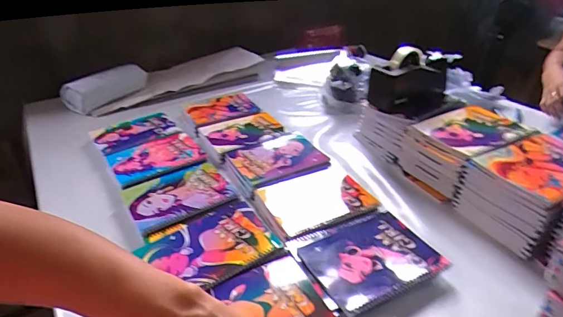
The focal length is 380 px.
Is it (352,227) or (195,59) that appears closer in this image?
(352,227)

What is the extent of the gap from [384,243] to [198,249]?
307mm

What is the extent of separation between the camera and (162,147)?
0.89 metres

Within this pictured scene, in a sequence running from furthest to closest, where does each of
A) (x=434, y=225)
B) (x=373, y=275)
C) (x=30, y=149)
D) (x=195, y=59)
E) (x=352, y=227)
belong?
(x=195, y=59) > (x=30, y=149) > (x=434, y=225) > (x=352, y=227) > (x=373, y=275)

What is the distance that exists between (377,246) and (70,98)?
0.94 meters

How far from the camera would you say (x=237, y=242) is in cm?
63.6

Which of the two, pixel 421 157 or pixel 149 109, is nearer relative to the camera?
pixel 421 157

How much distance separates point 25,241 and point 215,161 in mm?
597

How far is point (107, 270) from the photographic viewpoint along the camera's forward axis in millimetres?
275

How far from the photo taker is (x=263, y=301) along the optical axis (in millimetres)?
535

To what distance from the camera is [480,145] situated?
2.338 feet

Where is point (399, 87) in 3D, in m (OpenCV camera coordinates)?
(0.259, -0.156, 0.837)

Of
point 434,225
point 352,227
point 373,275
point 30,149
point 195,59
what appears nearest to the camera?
point 373,275

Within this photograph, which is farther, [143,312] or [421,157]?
[421,157]

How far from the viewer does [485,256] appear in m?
0.65

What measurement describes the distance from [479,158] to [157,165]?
64.0 centimetres

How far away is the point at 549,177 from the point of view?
622 mm

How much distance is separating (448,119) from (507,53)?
0.97 m

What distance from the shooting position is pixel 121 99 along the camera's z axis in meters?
1.13

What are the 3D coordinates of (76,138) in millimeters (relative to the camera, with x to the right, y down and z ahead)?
(-548, -54, 1017)

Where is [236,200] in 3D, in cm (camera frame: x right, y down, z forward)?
(-8.8, 8.1, 74.2)

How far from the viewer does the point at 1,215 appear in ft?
0.97

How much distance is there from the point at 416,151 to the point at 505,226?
8.56 inches
